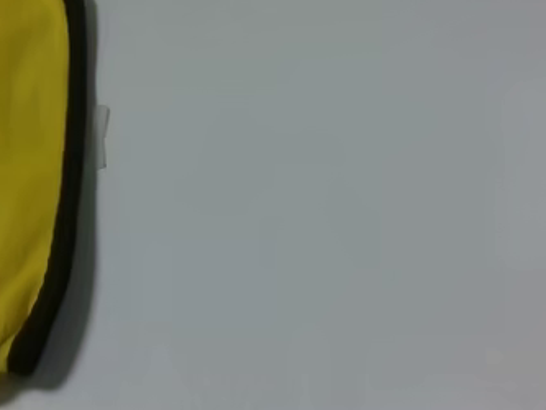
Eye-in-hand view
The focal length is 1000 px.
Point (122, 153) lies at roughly 47.2cm from the camera.
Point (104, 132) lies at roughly 48.0cm from the camera.
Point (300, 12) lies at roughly 52.7cm from the camera.
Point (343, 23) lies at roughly 52.2cm from the camera.
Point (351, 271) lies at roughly 43.5cm from the camera.
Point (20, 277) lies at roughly 41.7cm from the camera.
